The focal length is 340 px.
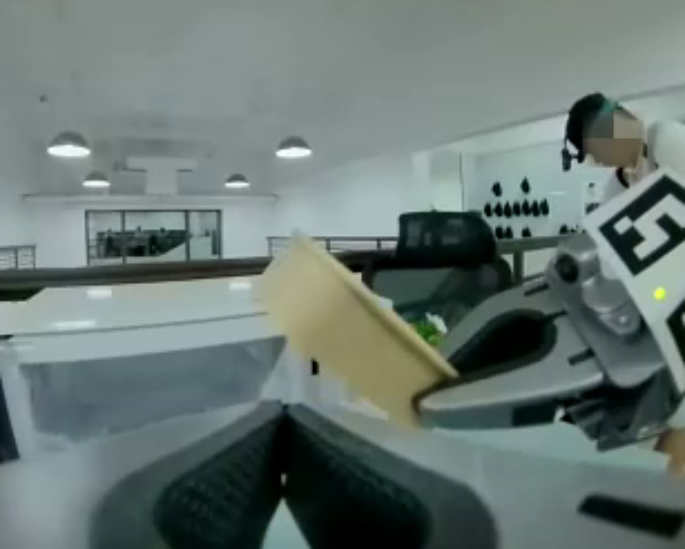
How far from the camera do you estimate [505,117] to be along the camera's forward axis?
10.463 feet

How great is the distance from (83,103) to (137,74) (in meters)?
1.07

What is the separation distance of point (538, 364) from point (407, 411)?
0.265 ft

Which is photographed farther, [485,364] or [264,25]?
[264,25]

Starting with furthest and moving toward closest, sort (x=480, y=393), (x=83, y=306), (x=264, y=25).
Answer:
(x=264, y=25), (x=83, y=306), (x=480, y=393)

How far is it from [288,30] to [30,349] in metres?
4.15

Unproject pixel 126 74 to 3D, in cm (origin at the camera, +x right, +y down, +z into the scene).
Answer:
(-272.4, -254.9, 329.3)

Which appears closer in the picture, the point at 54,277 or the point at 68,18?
the point at 54,277

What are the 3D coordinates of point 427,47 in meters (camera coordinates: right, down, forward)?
(1.124, -2.731, 3.593)

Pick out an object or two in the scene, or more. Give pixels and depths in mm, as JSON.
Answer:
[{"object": "container", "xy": [346, 322], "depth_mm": 181}]

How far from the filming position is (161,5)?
240.0 centimetres

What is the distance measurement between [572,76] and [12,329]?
12.651 ft

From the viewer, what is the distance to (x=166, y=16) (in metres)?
2.57

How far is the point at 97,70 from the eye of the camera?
3007 millimetres

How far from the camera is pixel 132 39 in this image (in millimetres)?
2727

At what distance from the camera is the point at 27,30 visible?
1941mm

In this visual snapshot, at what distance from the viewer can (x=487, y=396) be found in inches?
6.99

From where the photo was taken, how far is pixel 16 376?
0.722ft
